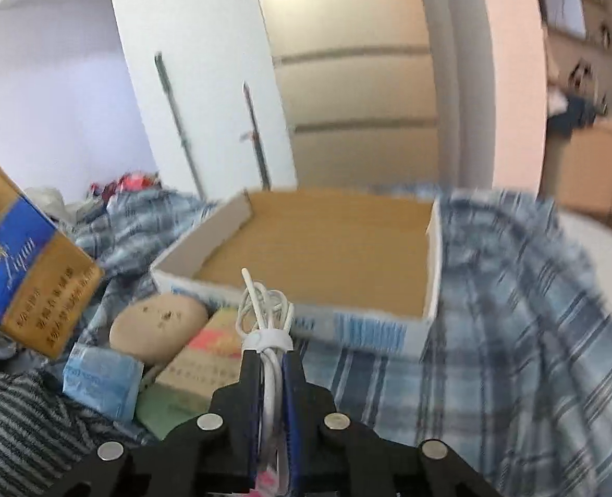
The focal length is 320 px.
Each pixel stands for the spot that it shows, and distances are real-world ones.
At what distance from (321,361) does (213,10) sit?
1.657 m

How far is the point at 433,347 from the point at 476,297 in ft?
0.229

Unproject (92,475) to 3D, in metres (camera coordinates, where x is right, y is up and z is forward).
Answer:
(-0.045, -0.049, 0.044)

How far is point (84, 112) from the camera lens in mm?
2322

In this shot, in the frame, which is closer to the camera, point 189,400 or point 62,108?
point 189,400

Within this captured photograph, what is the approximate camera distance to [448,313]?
237 mm

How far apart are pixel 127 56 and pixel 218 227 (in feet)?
5.547

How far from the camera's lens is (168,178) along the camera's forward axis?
1.756 metres

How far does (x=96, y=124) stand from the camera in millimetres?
2488

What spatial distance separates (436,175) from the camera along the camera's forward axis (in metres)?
1.034

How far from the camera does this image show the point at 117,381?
15.6 centimetres

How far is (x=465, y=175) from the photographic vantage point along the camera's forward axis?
1392mm

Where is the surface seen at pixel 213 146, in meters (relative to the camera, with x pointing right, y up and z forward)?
(-0.481, 0.558, 1.620)

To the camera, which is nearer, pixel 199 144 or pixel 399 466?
pixel 399 466

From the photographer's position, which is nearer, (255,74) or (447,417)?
(447,417)

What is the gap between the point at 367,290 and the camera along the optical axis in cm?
27.1

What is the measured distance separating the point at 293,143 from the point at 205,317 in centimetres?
93.6
